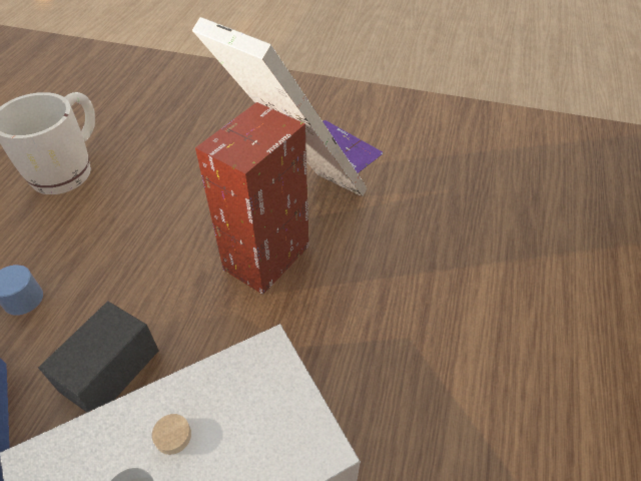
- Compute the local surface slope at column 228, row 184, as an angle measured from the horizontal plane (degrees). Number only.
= 90
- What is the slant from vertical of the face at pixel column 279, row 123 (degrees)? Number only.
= 90
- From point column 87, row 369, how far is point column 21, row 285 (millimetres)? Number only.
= 114
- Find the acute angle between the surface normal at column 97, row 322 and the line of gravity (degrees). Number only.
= 0
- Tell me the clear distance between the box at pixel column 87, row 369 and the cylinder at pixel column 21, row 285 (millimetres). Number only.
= 76
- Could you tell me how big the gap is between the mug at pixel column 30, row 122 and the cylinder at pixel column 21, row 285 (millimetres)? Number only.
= 107
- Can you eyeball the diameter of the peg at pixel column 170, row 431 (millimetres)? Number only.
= 23
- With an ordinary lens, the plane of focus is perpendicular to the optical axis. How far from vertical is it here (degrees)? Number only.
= 49
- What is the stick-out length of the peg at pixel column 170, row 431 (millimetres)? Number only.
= 8
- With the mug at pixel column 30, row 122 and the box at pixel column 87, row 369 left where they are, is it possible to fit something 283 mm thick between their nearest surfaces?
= nope
